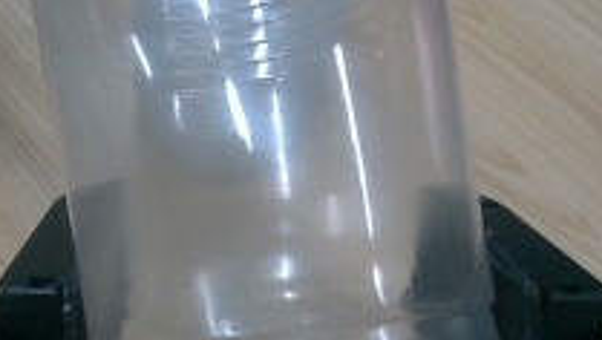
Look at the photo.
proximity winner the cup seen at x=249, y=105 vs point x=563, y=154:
the cup seen at x=249, y=105
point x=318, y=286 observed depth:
2.8 inches
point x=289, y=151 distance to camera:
2.8 inches
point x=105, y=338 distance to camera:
2.7 inches
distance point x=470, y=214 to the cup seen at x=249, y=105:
1.2 inches
